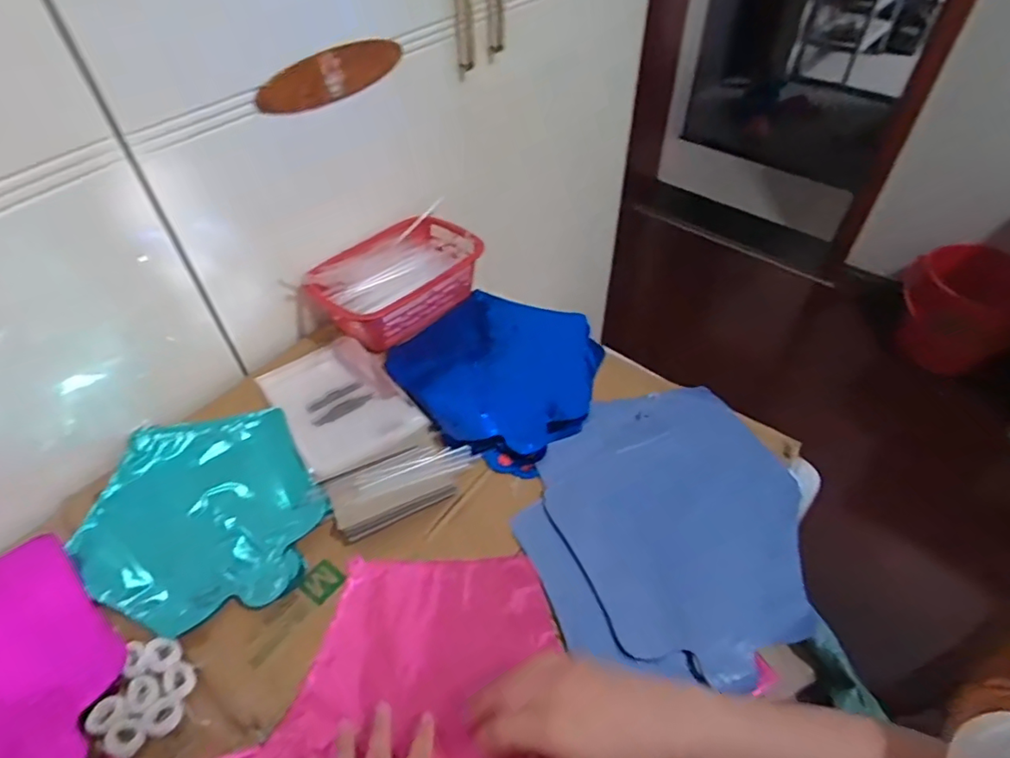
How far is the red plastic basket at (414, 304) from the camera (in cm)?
74.0
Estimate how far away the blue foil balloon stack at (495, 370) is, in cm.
66.4
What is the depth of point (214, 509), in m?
0.536
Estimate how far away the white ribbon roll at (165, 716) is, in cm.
42.4
